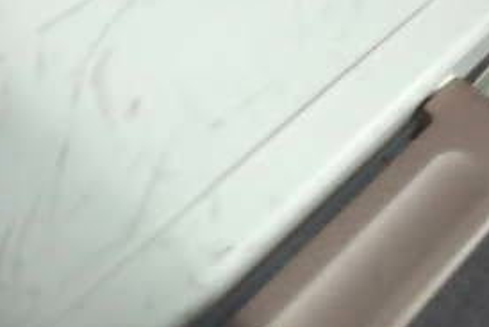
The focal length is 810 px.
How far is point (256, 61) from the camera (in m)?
0.149
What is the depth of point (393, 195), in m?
0.158
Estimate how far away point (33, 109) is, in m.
0.137
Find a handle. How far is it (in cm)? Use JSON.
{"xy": [402, 249], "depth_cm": 15.3}
